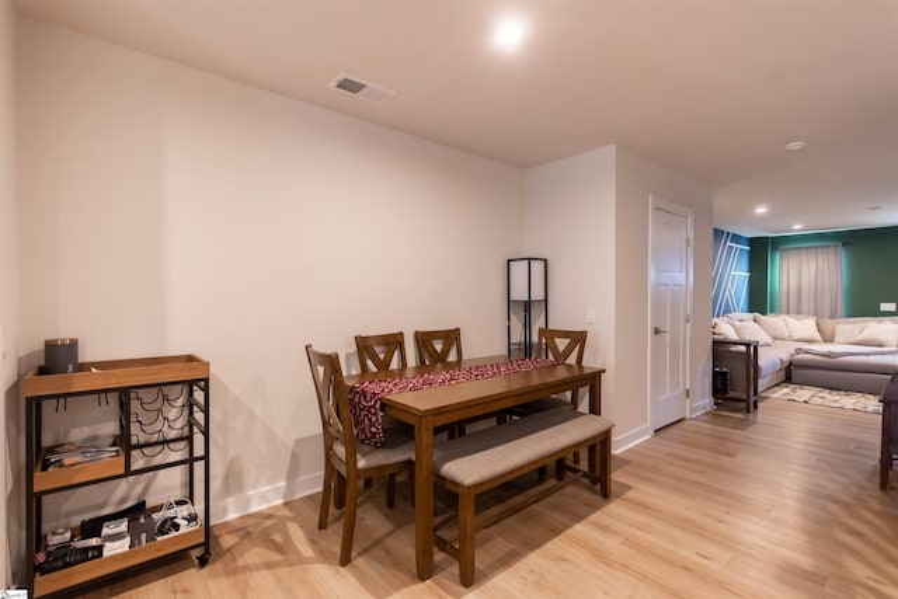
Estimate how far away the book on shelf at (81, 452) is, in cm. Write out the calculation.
Endpoints: (42, 459), (119, 442)
Physical span ≈ 33.6 cm
Apparent span = √((119 − 42)² + (459 − 442)²) = 79 px
Focal length ≈ 440 px
Distance = focal length × physical span / apparent span = 440 × 33.6 / 79 = 187.1 cm
